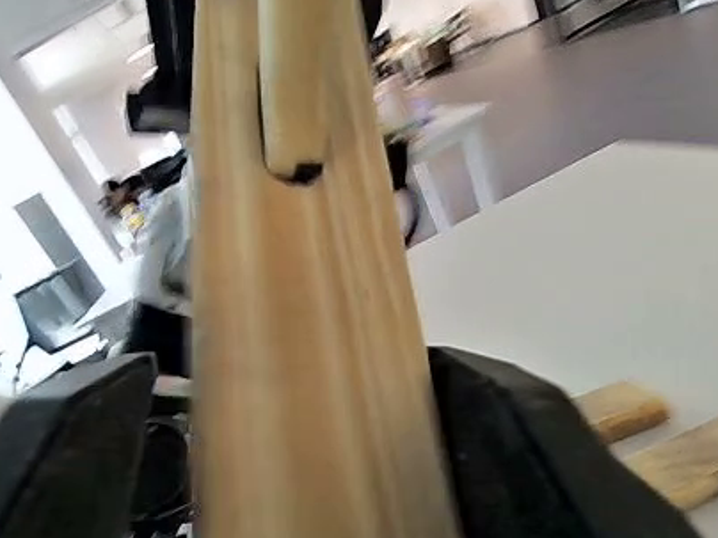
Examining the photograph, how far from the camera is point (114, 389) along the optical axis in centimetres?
7.6

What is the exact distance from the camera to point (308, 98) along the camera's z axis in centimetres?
9.3

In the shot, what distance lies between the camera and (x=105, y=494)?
2.82 inches

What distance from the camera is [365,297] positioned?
88 millimetres

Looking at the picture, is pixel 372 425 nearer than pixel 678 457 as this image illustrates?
Yes

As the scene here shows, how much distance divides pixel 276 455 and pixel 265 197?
0.042 metres

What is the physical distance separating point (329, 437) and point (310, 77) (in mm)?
59

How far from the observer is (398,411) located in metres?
0.080

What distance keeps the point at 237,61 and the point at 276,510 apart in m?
0.077

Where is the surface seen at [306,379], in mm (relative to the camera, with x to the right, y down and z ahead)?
(-8, 17, 82)

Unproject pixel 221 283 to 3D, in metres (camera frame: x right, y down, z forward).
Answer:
(-0.023, 0.002, 0.090)

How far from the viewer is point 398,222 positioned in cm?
9.5

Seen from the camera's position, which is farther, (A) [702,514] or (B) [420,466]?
(A) [702,514]

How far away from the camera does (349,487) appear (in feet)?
0.246

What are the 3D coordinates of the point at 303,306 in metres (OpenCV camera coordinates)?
(-0.009, 0.006, 0.085)

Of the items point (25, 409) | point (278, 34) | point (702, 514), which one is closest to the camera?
point (25, 409)

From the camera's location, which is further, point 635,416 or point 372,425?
point 635,416

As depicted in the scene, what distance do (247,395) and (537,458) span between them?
0.042 m

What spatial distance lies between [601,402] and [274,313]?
1.220ft

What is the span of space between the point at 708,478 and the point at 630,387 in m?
0.095

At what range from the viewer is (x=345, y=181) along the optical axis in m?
0.093

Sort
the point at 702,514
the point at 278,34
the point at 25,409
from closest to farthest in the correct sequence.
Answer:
1. the point at 25,409
2. the point at 278,34
3. the point at 702,514

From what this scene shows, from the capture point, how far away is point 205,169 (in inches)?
3.70
